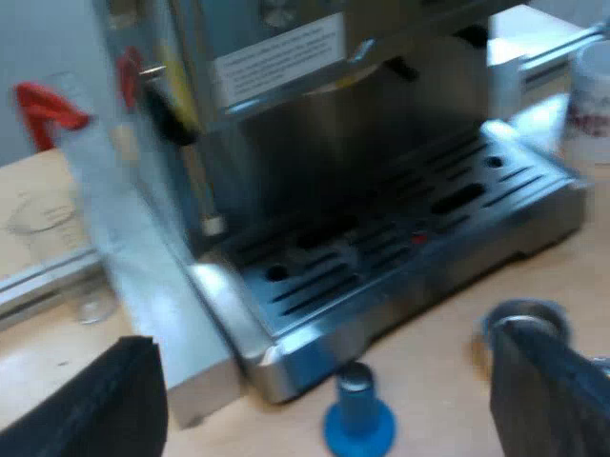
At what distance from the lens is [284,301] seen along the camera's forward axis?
42.7 centimetres

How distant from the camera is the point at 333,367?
16.89 inches

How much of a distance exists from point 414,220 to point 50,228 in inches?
11.06

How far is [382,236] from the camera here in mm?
464

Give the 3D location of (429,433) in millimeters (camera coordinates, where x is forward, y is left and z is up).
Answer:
(402, -81, -132)

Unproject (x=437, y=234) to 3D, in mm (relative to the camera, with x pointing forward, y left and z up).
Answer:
(458, -99, 7)

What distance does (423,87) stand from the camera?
499 millimetres

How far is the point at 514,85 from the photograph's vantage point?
1.995 ft

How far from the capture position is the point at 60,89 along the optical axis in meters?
0.73

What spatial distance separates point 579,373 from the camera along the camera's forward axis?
0.09 m

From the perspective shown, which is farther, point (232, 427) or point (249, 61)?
point (232, 427)

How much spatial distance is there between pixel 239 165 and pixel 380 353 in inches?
7.19

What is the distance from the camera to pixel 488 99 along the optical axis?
550 millimetres

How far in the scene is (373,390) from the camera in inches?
14.11

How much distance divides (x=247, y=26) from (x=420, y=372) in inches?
11.14

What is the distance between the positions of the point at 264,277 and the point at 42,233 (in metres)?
0.17

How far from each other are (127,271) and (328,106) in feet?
0.70

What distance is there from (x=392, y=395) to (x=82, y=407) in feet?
1.19

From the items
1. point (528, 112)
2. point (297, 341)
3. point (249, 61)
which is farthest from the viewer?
point (528, 112)

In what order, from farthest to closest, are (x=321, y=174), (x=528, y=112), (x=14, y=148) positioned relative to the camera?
(x=14, y=148) > (x=528, y=112) > (x=321, y=174)

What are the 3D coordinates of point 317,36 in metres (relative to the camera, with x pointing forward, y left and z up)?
(0.288, -0.003, 0.103)

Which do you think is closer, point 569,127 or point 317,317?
point 317,317

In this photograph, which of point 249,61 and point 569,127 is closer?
point 249,61
